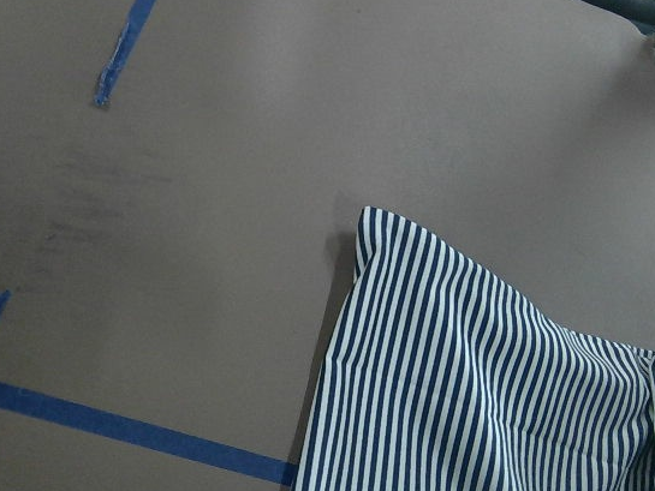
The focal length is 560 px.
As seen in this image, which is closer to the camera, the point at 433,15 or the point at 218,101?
the point at 218,101

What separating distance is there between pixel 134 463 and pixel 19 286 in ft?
0.308

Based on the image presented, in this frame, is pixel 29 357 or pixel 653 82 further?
pixel 653 82

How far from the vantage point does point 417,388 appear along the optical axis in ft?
0.968

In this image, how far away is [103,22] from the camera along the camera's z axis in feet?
0.991

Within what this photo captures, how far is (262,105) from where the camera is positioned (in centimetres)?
32.2

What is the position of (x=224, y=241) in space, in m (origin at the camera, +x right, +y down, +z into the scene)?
(-0.053, -0.002, 0.288)

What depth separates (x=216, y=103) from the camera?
311 millimetres

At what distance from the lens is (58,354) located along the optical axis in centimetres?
24.4

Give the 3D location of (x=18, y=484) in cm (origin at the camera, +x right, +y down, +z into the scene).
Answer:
(-12.5, 9.7, 22.3)

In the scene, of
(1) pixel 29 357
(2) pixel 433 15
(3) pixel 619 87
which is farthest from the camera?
(3) pixel 619 87

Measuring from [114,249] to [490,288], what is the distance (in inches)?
8.10

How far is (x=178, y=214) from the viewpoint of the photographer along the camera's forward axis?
0.930 feet

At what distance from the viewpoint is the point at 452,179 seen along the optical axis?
0.355 meters

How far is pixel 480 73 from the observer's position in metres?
0.393

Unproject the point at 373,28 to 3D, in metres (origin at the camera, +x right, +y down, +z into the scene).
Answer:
(0.030, -0.144, 0.370)

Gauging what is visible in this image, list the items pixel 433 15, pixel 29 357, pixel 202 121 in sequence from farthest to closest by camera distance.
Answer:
pixel 433 15 → pixel 202 121 → pixel 29 357

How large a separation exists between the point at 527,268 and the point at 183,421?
0.226 m

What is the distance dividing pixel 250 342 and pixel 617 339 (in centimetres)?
24.0

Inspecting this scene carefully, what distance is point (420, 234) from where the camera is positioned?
31.6 centimetres

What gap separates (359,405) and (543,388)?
112 millimetres

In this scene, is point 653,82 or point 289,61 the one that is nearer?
point 289,61

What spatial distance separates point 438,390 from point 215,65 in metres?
0.218
